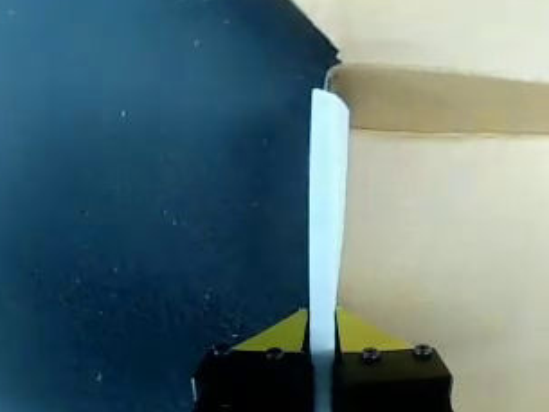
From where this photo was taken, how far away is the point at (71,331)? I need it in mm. 134
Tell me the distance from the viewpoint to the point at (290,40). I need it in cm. 12.4
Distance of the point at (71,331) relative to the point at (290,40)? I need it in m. 0.142
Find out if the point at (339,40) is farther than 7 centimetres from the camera yes
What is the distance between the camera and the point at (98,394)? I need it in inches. 5.2
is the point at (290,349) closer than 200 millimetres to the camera yes
